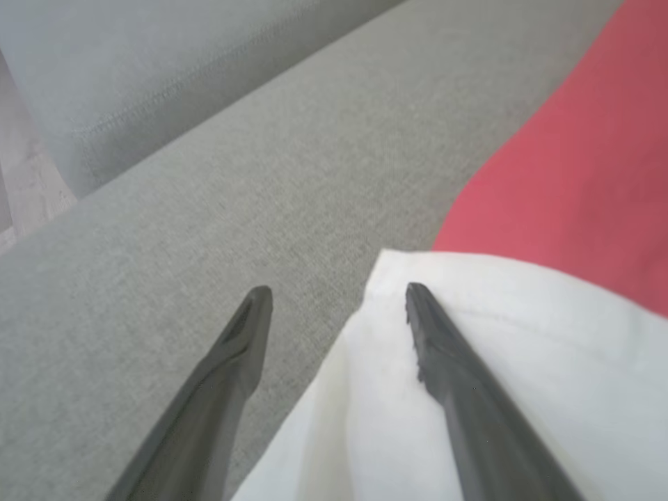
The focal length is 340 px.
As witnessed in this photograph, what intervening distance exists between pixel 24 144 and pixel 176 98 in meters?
1.16

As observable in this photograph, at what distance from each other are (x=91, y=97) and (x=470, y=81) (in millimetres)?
410

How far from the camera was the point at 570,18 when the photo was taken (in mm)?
223

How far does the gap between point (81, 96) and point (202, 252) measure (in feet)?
1.23

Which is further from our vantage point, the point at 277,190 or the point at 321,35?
the point at 321,35

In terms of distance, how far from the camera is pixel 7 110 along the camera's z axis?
135.8 centimetres

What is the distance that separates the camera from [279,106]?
23.5 cm

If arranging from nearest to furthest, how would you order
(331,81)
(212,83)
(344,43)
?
(331,81)
(344,43)
(212,83)

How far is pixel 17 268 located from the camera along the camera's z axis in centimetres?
19.2

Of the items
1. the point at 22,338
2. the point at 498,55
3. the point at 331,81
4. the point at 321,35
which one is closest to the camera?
the point at 22,338

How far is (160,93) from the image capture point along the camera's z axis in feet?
1.28

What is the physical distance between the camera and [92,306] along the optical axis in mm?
155

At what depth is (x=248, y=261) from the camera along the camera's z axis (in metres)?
0.15

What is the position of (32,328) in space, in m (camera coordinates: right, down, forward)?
(-0.144, 0.037, 0.156)

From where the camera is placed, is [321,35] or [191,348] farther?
[321,35]

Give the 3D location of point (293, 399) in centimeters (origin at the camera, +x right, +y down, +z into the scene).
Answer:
(-1.3, 4.9, 11.0)

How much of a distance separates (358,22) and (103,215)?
0.46m

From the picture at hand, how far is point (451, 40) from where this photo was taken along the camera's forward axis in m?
0.23

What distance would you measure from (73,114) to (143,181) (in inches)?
10.54

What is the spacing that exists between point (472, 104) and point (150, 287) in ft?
0.61

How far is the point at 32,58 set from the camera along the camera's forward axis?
50.9 cm

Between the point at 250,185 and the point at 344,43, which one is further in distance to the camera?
the point at 344,43

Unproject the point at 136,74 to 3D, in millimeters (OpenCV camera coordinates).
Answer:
(-228, -204, 394)
